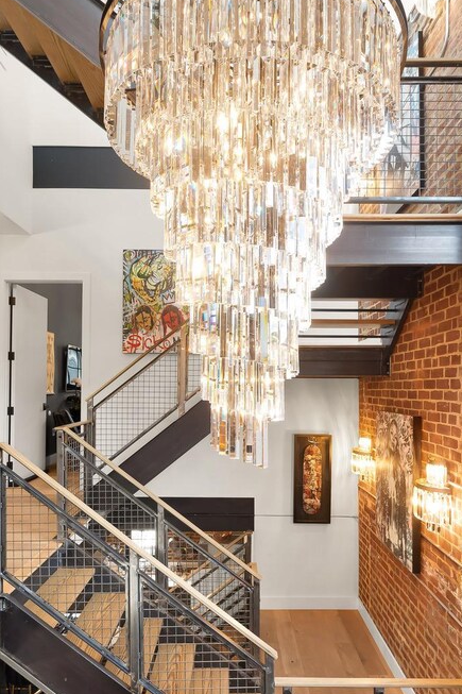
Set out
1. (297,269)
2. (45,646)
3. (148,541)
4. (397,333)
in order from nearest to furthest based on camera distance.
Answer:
(297,269) → (45,646) → (397,333) → (148,541)

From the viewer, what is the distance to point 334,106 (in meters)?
1.30

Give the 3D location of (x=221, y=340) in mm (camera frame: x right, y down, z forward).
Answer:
(-26, -15, 1454)

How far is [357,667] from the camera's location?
191 inches

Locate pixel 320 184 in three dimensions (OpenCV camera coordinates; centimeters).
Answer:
(23, -42, 137)

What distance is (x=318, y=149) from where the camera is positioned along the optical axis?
1.33m

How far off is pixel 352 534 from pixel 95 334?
4044mm

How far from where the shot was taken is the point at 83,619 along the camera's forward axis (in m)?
3.54

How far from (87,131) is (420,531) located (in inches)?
225

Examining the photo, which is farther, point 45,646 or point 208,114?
point 45,646

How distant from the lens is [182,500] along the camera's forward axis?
6.28 metres

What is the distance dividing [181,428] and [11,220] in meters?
2.97

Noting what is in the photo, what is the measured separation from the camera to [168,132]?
4.41ft

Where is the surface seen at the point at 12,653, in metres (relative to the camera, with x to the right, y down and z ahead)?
(-1.14, 1.60, 2.64)

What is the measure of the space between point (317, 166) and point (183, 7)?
47 centimetres

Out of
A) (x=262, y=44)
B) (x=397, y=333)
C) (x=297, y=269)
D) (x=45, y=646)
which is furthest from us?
(x=397, y=333)

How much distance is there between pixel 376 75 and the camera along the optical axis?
4.21 feet

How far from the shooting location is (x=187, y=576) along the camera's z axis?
5687 millimetres

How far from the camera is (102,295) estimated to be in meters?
6.27

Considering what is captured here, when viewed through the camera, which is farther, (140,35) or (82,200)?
(82,200)

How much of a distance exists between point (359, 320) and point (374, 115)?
11.1 feet

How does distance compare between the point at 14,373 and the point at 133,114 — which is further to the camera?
the point at 14,373

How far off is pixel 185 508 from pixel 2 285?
3454mm
